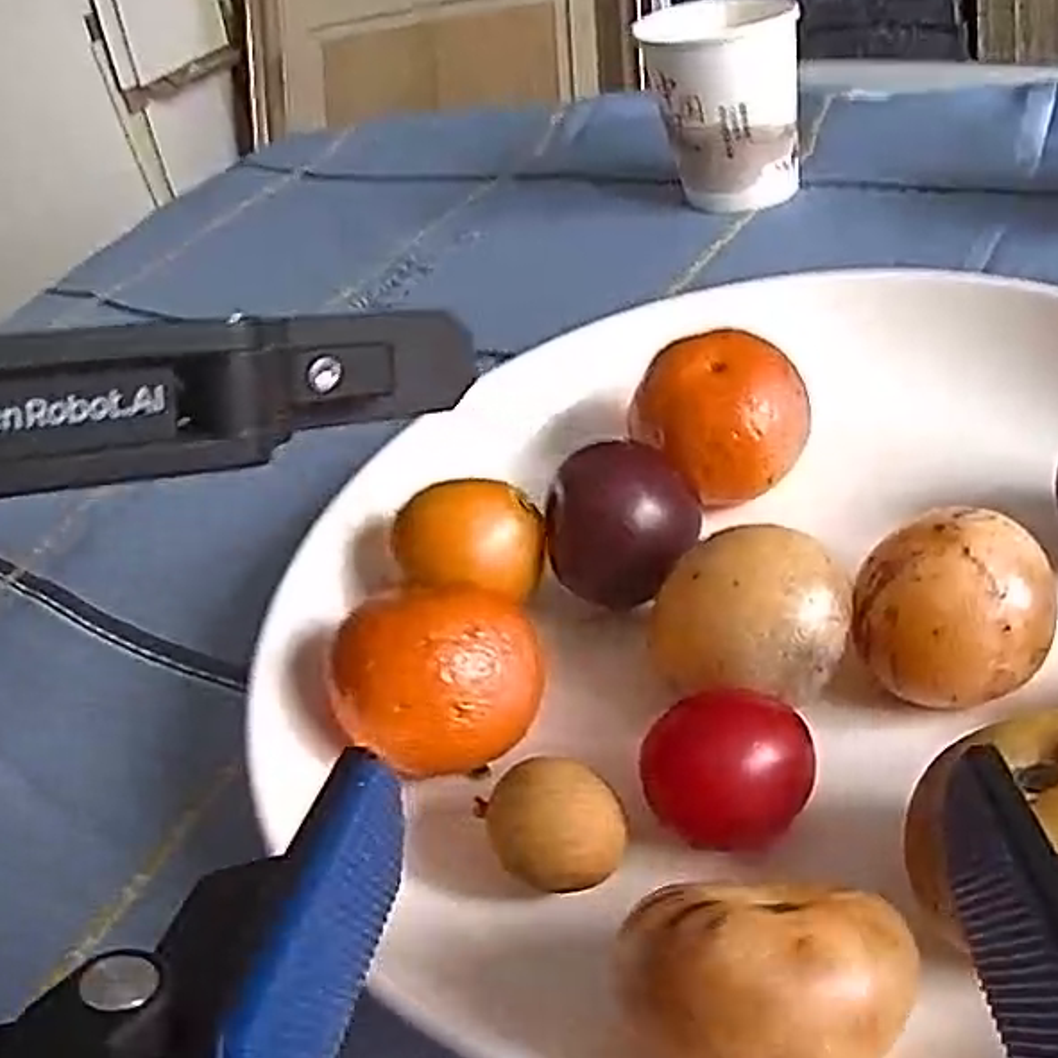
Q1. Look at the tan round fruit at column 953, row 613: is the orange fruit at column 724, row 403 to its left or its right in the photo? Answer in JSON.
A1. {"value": "left"}

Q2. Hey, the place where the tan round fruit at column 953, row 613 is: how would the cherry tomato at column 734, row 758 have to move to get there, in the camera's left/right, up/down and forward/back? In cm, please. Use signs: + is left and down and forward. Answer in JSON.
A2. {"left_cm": -4.3, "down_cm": -2.4, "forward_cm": 1.6}

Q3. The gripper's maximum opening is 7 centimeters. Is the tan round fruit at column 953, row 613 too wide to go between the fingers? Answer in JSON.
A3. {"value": false}

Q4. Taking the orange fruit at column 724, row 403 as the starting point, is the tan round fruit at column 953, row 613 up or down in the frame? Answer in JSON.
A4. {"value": "down"}

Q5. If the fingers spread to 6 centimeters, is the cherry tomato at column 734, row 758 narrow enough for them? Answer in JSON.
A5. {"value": true}

